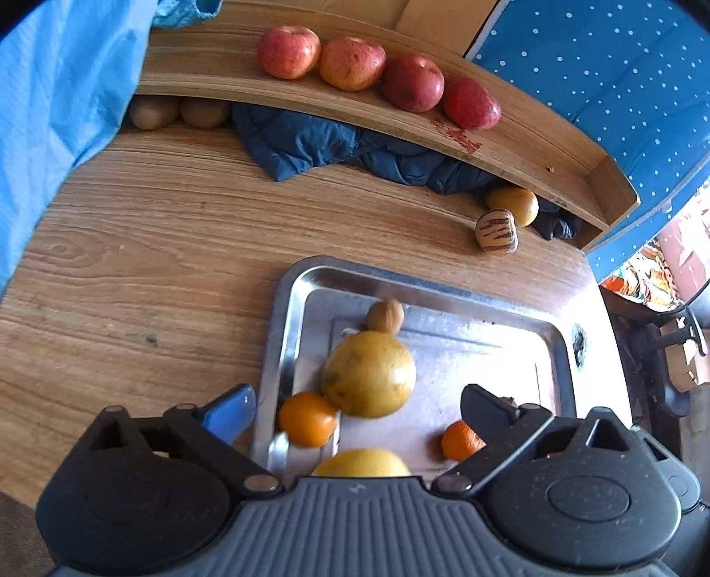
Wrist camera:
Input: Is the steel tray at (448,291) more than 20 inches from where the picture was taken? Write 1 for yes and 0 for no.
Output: 0
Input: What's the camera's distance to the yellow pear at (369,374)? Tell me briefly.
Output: Maybe 7.1 inches.
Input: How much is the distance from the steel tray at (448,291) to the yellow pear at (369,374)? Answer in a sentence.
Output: The distance is about 5.0 inches.
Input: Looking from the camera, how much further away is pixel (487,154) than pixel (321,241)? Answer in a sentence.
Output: The gap is 1.8 inches.
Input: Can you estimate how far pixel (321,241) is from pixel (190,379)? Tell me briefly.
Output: About 6.0 inches, straight-line.
